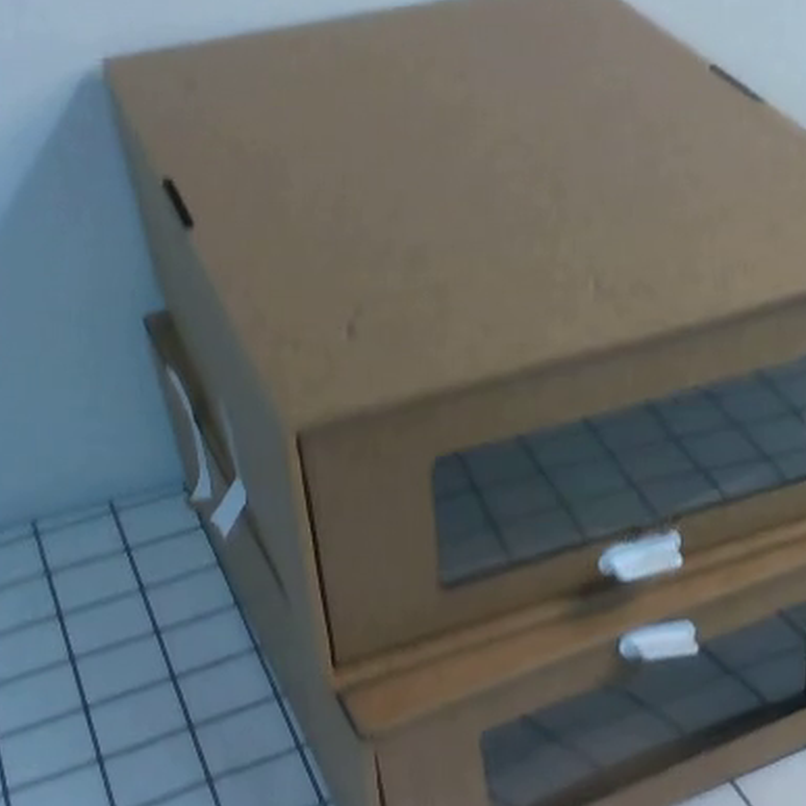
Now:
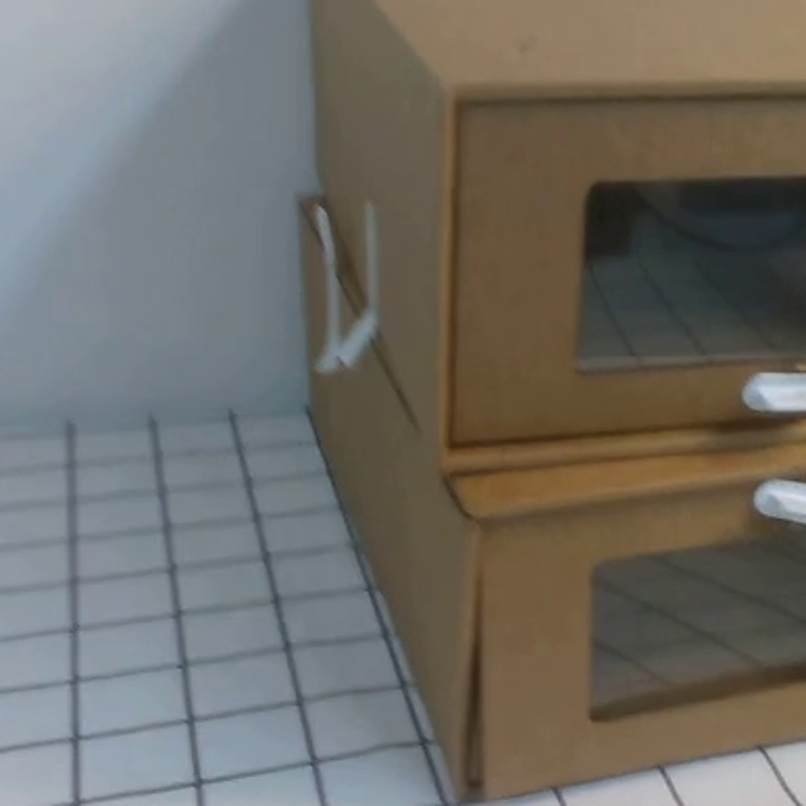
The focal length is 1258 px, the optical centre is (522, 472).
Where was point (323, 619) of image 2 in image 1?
[239, 737]
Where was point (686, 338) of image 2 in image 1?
[538, 532]
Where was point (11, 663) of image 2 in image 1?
out of view
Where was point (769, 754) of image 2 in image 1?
out of view
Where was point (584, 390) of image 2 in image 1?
[452, 600]
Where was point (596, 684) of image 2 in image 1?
out of view
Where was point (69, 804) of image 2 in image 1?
out of view
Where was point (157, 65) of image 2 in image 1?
out of view
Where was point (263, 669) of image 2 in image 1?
out of view
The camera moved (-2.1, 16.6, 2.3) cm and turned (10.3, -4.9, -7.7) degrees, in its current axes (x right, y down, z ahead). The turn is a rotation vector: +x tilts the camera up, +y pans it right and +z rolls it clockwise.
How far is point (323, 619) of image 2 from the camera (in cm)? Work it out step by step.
Match in image 1: (239, 737)
Lens distortion: small
Corrected for the turn = (239, 737) rotated by (-10.3, 4.9, 7.7) degrees = (289, 942)
Shift in y = 942 - 619 = 323 px
Pixels from centre = 942 - 472 = 470 px
Depth = (focal length * move down - pixels from centre * move ahead) / shift = (1258 * 16.6 - 470 * 2.3) / 323 = (20882.8 - 1081) / 323 = 19801.8 / 323 = 61.3 cm
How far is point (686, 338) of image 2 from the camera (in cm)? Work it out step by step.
Match in image 1: (538, 532)
Lens distortion: small
Corrected for the turn = (538, 532) rotated by (-10.3, 4.9, 7.7) degrees = (624, 772)
Shift in y = 772 - 338 = 434 px
Pixels from centre = 772 - 472 = 300 px
Depth = (focal length * move down - pixels from centre * move ahead) / shift = (1258 * 16.6 - 300 * 2.3) / 434 = (20882.8 - 690) / 434 = 20192.8 / 434 = 46.5 cm
